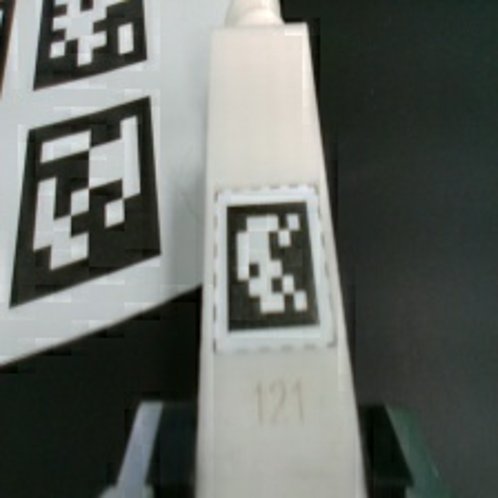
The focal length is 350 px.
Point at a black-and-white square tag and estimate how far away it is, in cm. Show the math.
Location: (90, 201)
Endpoints: (21, 206), (156, 197)
Apparent size = sqrt((156 - 21)^2 + (206 - 197)^2) = 135 px
True size: about 4.8 cm
Depth = focal length * true size / apparent size = 350 * 4.8 / 135 = 12.4 cm
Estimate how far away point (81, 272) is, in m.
0.12
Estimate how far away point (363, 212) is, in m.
0.12
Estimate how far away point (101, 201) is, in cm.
12.7
